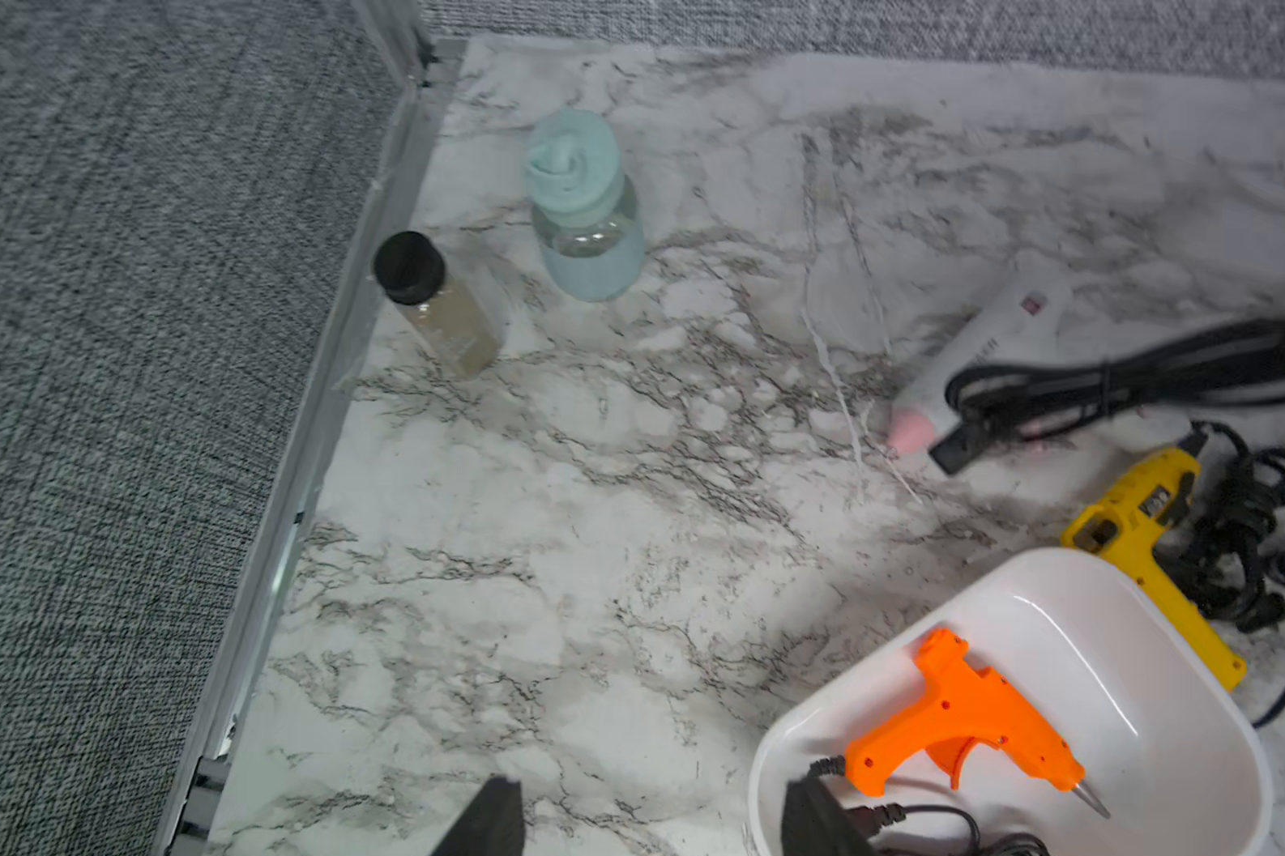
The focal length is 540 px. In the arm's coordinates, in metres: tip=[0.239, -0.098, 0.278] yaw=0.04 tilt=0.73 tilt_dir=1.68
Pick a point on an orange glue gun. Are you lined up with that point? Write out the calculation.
Orange glue gun: at (967, 710)
Where the gripper would land if it went straight down: (668, 688)
Gap right in the picture: about 0.174 m
Gap up in the picture: about -0.009 m
Picture right, in the arm's axes = (cos(yaw), sin(yaw)) = (cos(0.04), sin(0.04)) = (0.999, 0.040)
Picture up, in the arm's axes = (-sin(yaw), cos(yaw)) = (-0.040, 0.999)
Move = gap right * picture right + gap up * picture up = 0.174 * (0.999, 0.040) + (-0.009) * (-0.040, 0.999) = (0.174, -0.002) m
New position = tip + move = (0.239, -0.098) + (0.174, -0.002) = (0.413, -0.100) m
Length of the move = sqrt(0.174^2 + (-0.002)^2) = 0.174 m
Lined up (within 0.02 m)? 0.174 >= 0.02, so no
